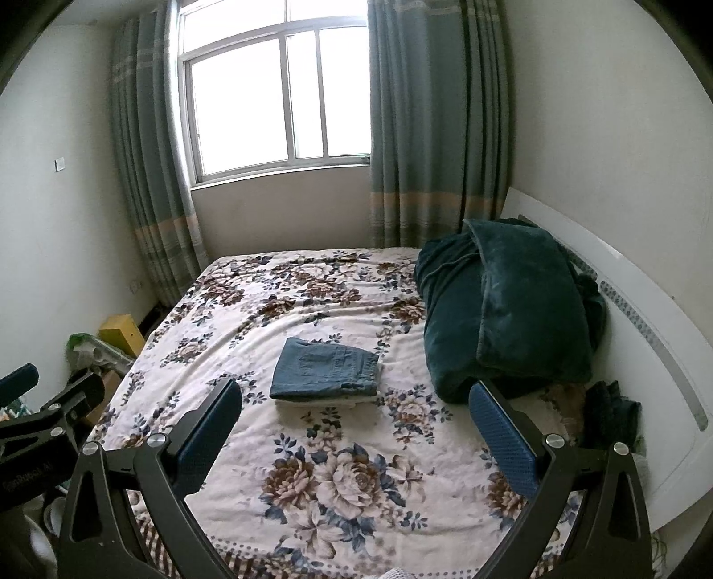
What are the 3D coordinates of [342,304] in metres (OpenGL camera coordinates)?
(-0.067, -0.015, -1.336)

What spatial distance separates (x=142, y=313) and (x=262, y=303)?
1.693 metres

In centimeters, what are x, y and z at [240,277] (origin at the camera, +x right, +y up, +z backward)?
(-73.2, 15.2, -163.6)

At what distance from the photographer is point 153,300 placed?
220.6cm

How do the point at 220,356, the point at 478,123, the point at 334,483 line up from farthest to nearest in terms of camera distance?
the point at 478,123 → the point at 220,356 → the point at 334,483

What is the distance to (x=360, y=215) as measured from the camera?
6.328 feet

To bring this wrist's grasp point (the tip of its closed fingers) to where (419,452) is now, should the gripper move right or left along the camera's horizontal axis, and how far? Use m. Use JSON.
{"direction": "right", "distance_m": 0.192}

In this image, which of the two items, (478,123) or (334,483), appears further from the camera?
(478,123)

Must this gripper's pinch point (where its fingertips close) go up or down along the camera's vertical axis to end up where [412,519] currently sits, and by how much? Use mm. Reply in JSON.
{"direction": "down", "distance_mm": 561}

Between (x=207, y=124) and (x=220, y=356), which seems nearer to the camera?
(x=220, y=356)

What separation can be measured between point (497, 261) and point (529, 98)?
4.529ft

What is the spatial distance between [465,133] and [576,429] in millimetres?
1841

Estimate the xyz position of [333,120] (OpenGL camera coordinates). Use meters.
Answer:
(-0.177, 1.369, -1.771)

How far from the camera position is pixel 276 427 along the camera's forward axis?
2.667ft

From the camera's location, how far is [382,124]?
154.4 centimetres

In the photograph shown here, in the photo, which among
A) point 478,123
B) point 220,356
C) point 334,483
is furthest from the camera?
point 478,123

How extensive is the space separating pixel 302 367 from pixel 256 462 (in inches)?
15.03

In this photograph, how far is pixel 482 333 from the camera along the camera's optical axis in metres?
0.804

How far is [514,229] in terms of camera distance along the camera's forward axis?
1.062 metres

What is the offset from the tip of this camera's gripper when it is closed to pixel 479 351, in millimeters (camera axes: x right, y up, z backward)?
(374, -117, -648)

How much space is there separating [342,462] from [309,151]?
2071 millimetres

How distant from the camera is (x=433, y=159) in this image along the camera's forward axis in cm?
166.6

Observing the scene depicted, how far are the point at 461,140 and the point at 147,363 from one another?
7.591ft

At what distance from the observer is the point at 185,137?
1.694 meters

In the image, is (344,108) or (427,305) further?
(344,108)

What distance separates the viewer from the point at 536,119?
47.29 inches

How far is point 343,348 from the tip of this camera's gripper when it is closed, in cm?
93.0
